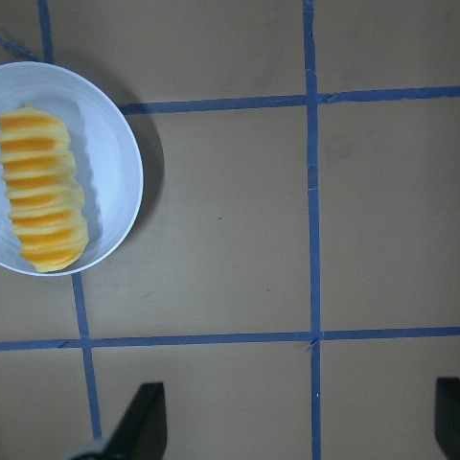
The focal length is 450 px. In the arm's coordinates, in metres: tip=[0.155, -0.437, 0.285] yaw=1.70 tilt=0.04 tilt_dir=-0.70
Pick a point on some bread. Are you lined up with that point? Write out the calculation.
Bread: at (44, 191)
Spot straight below the gripper: (286, 246)
Offset right in the image ≈ -0.216 m
Offset up in the image ≈ 0.062 m
Image right, in the arm's axes = (cos(yaw), sin(yaw)) = (cos(1.70), sin(1.70)) = (-0.129, 0.992)
Image up, in the arm's axes = (-sin(yaw), cos(yaw)) = (-0.992, -0.129)
Move = offset right · image right + offset up · image up = -0.216 · (-0.129, 0.992) + 0.062 · (-0.992, -0.129) = (-0.034, -0.222) m
Goal = tip + move = (0.155, -0.437) + (-0.034, -0.222) = (0.121, -0.659) m
Length of the move = √((-0.034)² + (-0.222)²) = 0.225 m
Lined up (within 0.02 m)? 0.225 ≥ 0.02, so no
